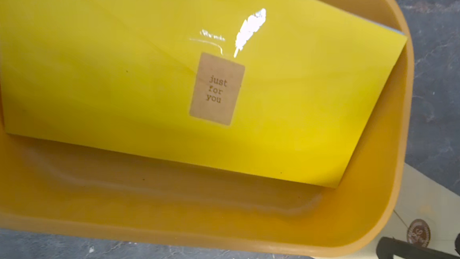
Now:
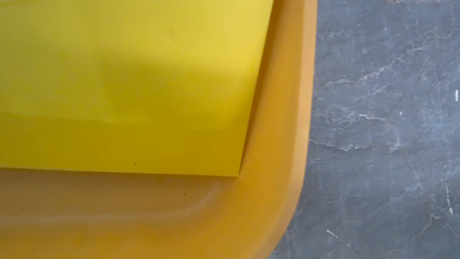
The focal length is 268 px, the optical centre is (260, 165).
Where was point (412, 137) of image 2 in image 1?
[443, 111]
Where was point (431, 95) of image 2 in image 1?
[456, 80]
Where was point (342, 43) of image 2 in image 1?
hidden
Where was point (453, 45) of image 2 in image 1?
out of view
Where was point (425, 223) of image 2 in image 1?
[456, 178]
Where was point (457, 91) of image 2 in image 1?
out of view
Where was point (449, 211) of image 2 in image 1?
out of view
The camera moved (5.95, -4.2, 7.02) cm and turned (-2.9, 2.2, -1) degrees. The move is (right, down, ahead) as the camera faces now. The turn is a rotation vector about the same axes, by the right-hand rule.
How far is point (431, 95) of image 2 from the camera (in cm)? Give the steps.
Same point in image 1: (456, 80)
Lens distortion: small, but non-square pixels can throw off triangulation
Depth ~ 21.0 cm
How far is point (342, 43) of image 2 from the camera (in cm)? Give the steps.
Same point in image 1: hidden, so can't triangulate
Depth ~ 18.0 cm
